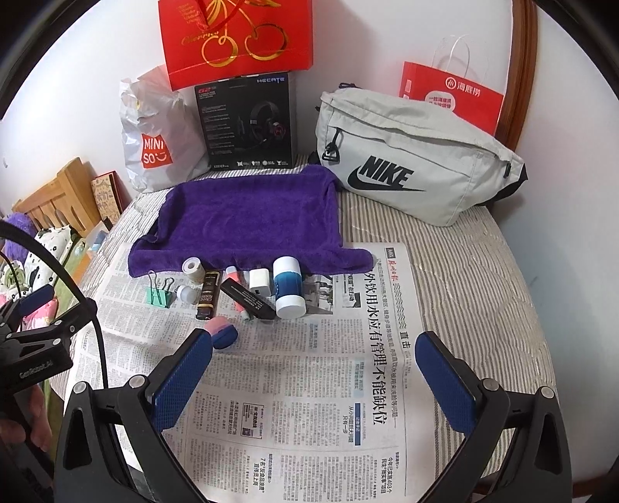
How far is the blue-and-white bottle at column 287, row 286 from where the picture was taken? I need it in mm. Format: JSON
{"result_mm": 283}
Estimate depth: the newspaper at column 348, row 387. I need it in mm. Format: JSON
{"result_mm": 232}
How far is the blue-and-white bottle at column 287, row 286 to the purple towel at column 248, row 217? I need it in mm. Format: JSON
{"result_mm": 189}
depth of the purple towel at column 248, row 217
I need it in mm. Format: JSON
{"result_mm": 410}
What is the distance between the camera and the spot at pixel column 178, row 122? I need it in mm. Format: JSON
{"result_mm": 386}
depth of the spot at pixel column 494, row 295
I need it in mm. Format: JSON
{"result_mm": 303}
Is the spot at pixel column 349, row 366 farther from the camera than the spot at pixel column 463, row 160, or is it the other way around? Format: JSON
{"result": "spot at pixel column 463, row 160"}
